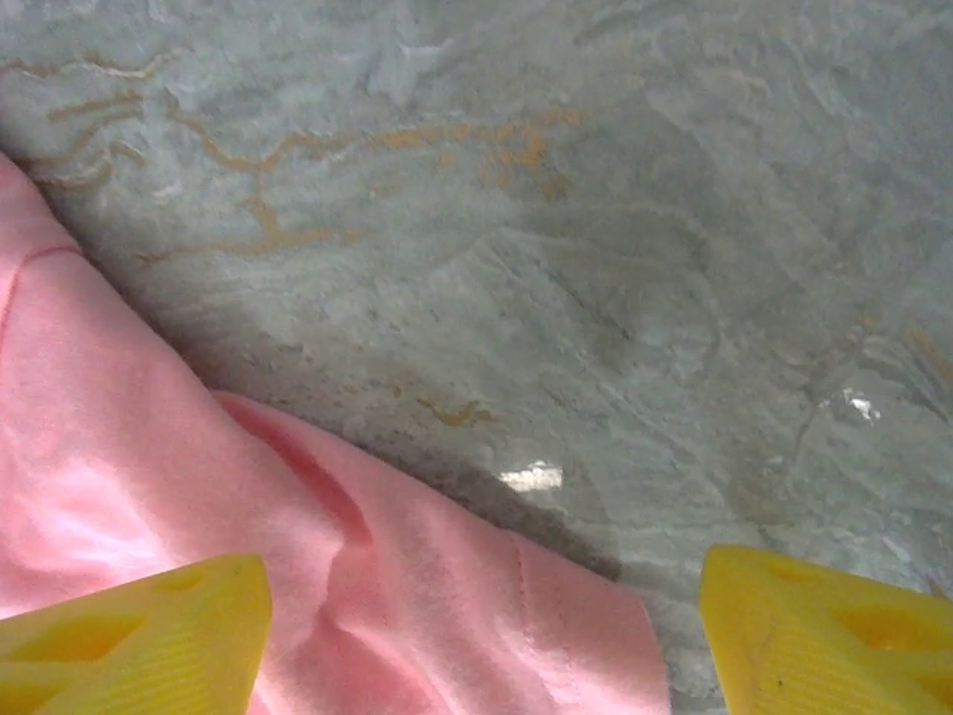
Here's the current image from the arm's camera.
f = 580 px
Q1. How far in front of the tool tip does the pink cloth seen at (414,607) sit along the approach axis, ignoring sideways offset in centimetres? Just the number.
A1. 0.7

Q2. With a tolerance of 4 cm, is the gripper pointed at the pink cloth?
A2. yes

